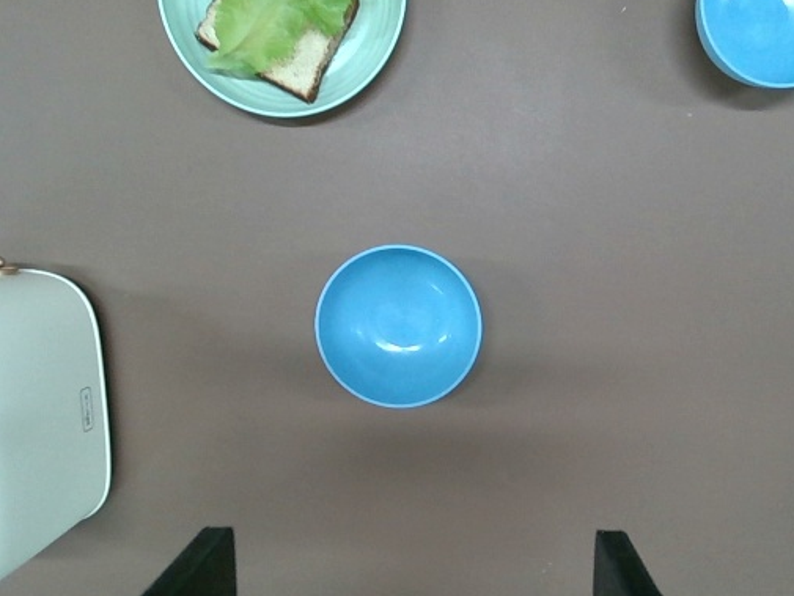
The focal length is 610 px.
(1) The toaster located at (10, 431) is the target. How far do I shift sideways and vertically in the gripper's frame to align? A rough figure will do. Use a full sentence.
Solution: In the gripper frame, pointing the fingers straight at the toaster located at (10, 431) calls for a shift of 30 cm to the left and 4 cm down.
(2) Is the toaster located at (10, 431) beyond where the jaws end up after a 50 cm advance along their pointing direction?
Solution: no
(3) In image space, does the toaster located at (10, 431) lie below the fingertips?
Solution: No.
